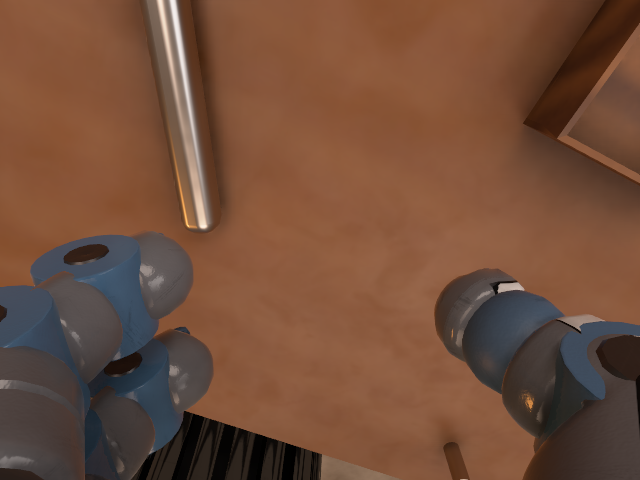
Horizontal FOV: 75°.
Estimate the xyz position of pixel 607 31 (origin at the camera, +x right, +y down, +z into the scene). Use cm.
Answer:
(12.5, -9.1, 18.3)

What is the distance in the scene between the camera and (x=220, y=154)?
225 millimetres

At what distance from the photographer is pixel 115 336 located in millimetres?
84

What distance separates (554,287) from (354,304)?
0.411 feet

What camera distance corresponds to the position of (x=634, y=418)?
0.060 meters

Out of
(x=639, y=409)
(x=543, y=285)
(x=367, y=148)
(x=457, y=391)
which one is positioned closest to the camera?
(x=639, y=409)

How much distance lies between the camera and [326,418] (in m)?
0.313

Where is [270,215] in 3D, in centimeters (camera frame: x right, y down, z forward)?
(-2.8, -1.4, 24.1)

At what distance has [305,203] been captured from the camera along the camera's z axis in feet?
0.779

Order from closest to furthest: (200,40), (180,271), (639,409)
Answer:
(639,409)
(180,271)
(200,40)

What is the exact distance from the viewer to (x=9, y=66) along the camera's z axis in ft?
0.675

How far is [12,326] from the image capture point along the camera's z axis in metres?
0.066

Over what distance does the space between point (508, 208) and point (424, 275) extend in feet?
0.202

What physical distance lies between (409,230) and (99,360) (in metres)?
0.192

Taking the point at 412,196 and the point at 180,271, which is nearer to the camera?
the point at 180,271

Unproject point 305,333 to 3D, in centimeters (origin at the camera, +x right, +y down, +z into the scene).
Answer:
(-1.0, 6.2, 27.8)

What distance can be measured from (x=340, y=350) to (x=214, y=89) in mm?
180

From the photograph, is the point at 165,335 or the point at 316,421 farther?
the point at 316,421

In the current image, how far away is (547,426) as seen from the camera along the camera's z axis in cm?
7.9

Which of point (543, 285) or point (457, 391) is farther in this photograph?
point (457, 391)

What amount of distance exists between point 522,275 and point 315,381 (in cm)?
15.5

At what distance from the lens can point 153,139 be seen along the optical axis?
0.727ft

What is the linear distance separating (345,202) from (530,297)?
0.499 ft
